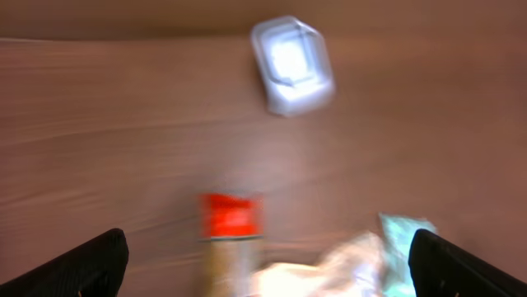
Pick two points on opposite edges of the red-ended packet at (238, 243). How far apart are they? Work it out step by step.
Actual span ≈ 7.8 cm
Edges: (208, 245), (259, 243)
Apparent span = √((259 − 208)² + (245 − 243)²) = 51 px
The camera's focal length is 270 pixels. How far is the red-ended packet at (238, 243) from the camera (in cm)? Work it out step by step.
Distance = focal length × actual span / apparent span = 270 × 7.8 / 51 = 41.3 cm
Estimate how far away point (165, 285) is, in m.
0.40
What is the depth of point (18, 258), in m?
0.38
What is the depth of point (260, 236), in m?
0.43
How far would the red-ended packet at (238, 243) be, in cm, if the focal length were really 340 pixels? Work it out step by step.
Distance = focal length × actual span / apparent span = 340 × 7.8 / 51 = 52.0 cm
